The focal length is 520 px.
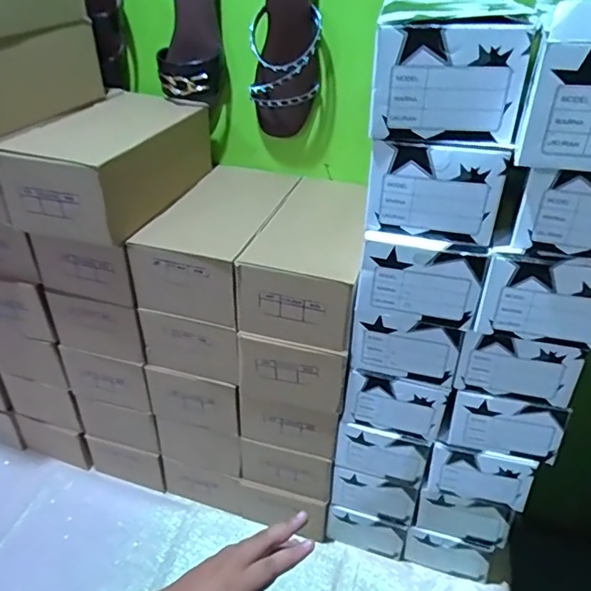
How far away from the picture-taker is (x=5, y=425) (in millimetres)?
967

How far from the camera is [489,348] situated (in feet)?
1.827

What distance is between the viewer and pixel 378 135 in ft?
1.540

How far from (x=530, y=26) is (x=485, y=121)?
0.073m

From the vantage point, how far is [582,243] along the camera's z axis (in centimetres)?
47.4

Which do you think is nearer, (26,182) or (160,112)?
(26,182)

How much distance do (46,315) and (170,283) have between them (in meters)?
0.230

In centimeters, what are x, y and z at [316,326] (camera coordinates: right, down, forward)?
(2.4, 3.7, 60.6)

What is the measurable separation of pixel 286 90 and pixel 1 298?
49.9 centimetres

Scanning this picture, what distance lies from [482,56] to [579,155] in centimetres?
10.8

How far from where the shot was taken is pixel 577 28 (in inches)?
14.30

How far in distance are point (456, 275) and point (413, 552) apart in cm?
51.0

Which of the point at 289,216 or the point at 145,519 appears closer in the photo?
the point at 289,216

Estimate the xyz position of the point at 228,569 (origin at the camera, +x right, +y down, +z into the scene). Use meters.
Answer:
(-0.064, 0.263, 0.487)

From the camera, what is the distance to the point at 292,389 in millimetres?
666

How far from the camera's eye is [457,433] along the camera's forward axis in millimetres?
636

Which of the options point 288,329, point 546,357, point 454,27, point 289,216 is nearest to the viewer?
point 454,27

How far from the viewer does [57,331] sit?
0.746 metres

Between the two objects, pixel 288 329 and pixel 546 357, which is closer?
pixel 546 357

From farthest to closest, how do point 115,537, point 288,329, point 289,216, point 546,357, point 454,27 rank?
point 115,537, point 289,216, point 288,329, point 546,357, point 454,27

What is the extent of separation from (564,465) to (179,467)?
27.41 inches

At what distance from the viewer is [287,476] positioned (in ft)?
2.561

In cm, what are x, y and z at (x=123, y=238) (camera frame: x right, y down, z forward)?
(-20.6, -6.8, 62.3)
